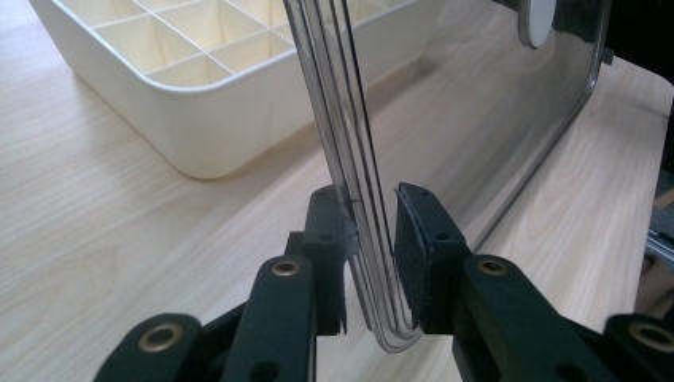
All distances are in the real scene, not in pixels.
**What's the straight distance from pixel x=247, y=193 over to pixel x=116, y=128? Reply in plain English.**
Going straight from pixel x=247, y=193 to pixel x=116, y=128 covers 0.109 m.

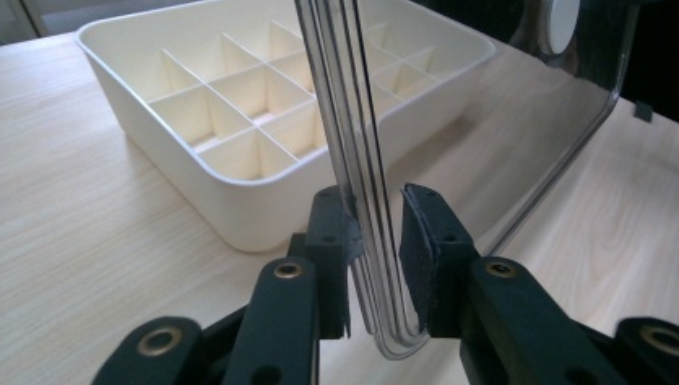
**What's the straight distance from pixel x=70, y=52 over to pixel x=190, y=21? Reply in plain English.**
Going straight from pixel x=70, y=52 to pixel x=190, y=21 covers 0.153 m.

